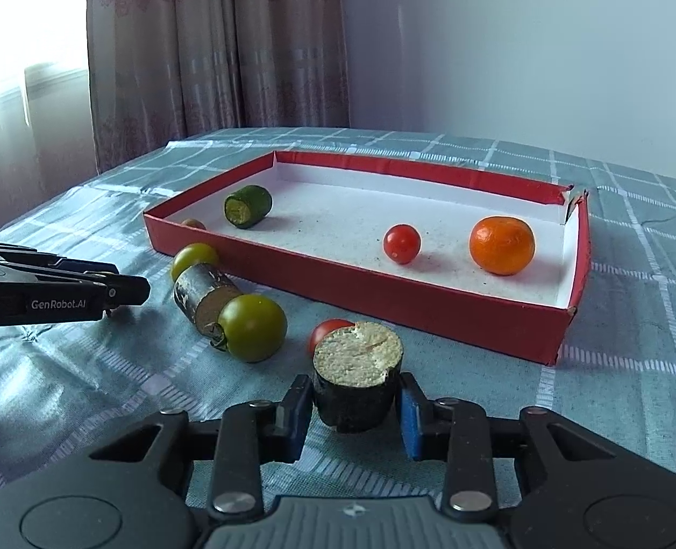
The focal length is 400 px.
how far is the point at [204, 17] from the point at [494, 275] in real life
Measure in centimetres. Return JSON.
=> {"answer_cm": 98.6}
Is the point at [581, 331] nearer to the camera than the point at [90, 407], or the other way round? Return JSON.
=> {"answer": "point at [90, 407]"}
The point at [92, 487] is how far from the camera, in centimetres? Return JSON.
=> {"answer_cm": 5.3}
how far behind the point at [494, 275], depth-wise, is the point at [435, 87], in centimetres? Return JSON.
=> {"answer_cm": 87.6}
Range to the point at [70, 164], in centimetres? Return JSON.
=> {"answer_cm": 85.8}
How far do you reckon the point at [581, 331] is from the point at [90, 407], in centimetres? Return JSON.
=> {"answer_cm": 27.3}
